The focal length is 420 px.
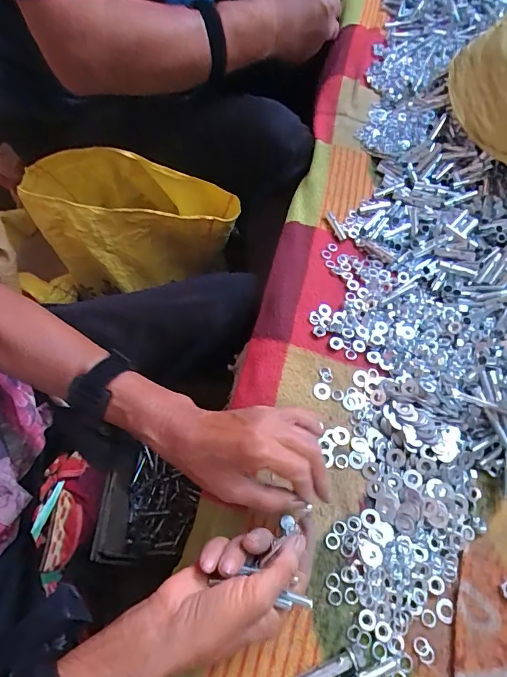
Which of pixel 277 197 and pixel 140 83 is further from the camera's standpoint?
pixel 277 197

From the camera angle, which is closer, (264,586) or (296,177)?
(264,586)

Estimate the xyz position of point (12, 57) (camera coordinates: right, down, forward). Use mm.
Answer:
(-357, -417, 617)

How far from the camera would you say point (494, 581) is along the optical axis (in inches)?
13.59

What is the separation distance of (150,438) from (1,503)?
0.16 metres

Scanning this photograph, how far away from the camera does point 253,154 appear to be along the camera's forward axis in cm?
59.9

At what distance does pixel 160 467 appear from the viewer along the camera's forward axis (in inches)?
29.18

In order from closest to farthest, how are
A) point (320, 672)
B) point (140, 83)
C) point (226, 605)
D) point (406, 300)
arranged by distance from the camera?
1. point (226, 605)
2. point (320, 672)
3. point (406, 300)
4. point (140, 83)

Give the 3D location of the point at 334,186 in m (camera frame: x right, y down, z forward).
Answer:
(0.109, -0.205, 0.562)

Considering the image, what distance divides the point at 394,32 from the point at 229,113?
1.539 ft

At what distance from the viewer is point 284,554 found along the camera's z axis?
293 millimetres

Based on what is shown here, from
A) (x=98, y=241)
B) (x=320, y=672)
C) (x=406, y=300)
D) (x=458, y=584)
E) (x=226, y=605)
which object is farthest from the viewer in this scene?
(x=98, y=241)

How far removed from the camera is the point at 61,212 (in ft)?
1.86

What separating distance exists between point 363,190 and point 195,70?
0.863 feet

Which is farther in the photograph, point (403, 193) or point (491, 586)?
point (403, 193)

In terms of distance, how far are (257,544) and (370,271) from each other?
330 mm

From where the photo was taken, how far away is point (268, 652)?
31.8cm

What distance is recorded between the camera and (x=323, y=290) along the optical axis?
1.566 feet

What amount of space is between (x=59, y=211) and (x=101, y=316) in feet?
0.57

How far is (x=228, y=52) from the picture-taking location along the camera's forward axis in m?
0.54

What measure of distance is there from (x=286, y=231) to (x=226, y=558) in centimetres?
37.6

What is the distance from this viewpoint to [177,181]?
1.957 feet

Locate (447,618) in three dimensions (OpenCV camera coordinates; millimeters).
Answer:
(157, 226, 336)
